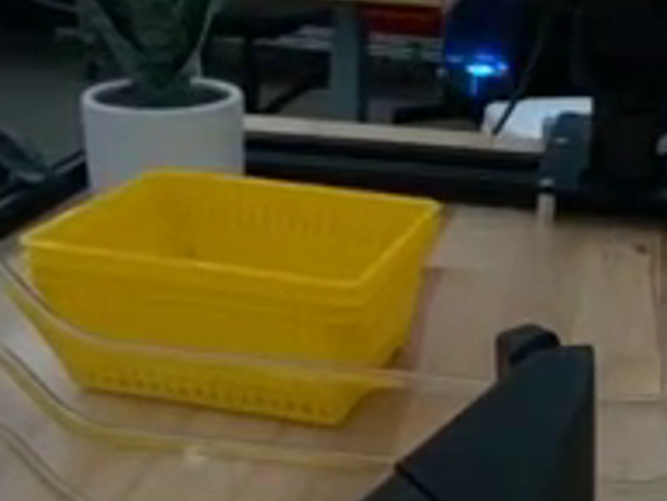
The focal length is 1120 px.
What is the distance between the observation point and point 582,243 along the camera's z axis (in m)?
0.718

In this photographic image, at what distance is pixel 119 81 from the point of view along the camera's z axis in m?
0.756

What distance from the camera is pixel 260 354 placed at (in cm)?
50.2

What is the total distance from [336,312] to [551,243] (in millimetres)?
276

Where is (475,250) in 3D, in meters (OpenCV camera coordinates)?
(0.090, 0.000, 0.705)

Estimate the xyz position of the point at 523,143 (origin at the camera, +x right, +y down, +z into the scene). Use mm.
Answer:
(144, -81, 846)

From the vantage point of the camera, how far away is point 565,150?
0.789 meters

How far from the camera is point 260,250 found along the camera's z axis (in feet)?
1.986

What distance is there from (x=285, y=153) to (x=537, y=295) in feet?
0.853

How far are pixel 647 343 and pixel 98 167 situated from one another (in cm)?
35.8

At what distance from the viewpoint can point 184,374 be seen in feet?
1.697

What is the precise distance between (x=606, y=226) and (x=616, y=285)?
9.8 centimetres

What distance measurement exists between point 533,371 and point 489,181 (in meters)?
0.700

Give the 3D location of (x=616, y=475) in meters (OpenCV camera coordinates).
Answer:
(0.119, 0.096, 0.466)

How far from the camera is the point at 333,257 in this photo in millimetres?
590

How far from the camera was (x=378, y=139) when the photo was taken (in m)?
0.876

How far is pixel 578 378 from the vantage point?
93 mm
